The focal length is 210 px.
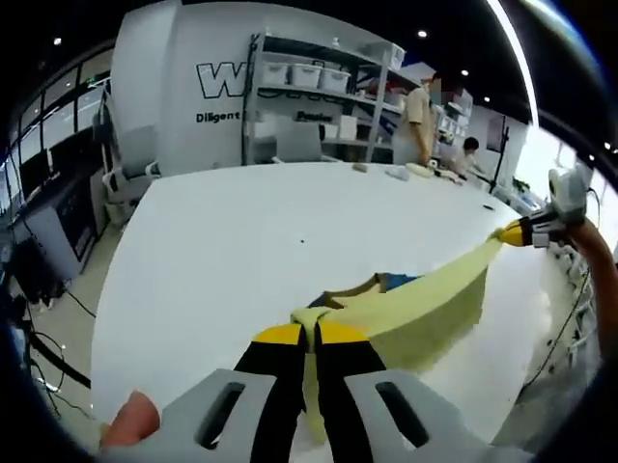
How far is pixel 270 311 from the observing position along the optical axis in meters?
0.30

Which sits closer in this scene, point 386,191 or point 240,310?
point 240,310

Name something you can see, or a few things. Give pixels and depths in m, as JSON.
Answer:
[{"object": "T-shirt", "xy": [415, 309], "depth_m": 0.129}, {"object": "white bench", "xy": [232, 241], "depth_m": 0.433}]

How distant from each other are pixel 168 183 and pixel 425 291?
89.3cm

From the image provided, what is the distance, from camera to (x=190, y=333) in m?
0.24

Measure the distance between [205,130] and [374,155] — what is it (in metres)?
2.39

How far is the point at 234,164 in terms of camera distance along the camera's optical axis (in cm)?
233.4

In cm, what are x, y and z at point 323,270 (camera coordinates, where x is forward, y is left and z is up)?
(39.5, -1.9, -7.7)

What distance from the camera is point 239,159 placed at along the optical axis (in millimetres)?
2337

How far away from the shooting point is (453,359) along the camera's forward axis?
0.23 m

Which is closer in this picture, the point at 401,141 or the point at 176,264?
the point at 176,264

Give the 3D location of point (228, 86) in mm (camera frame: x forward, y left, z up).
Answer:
(1768, 978, 1667)

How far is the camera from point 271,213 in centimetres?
55.1

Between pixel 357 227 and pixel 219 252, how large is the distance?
1.157ft

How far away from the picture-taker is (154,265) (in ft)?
1.08

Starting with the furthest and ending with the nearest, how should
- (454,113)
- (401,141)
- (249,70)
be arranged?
(454,113) → (249,70) → (401,141)

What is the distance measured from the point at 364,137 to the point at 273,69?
1543 mm

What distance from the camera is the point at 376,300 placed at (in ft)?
0.47
